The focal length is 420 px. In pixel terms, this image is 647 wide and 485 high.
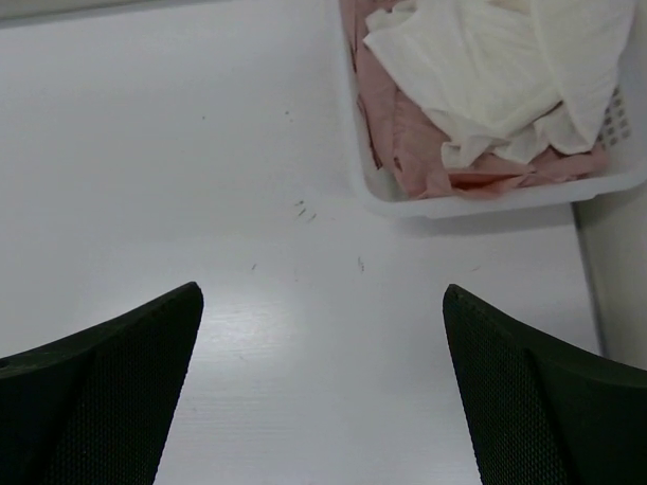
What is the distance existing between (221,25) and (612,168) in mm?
478

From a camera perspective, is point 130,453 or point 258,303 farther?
point 258,303

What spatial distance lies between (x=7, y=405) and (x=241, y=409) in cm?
40.1

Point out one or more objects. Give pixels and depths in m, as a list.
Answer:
- pink garment (413, 162): 0.384 m
- basket (498, 204): 0.343 m
- clothing (498, 61): 0.391 m

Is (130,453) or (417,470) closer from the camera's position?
(130,453)

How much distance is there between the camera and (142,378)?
0.106m

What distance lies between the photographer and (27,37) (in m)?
0.564

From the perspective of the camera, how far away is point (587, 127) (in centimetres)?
37.4

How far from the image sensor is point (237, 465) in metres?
0.424

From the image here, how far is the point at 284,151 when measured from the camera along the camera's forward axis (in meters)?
0.487

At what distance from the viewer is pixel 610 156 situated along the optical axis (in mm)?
370

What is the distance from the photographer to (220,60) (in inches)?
20.59

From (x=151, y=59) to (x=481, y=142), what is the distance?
42.3cm

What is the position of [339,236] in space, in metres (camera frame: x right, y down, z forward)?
(0.018, -0.007, 0.460)

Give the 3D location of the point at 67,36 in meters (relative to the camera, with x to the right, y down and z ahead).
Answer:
(-0.342, -0.275, 0.557)

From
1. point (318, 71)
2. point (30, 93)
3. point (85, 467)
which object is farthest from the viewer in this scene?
point (30, 93)

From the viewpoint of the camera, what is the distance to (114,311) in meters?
0.472

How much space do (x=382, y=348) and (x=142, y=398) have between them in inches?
13.75
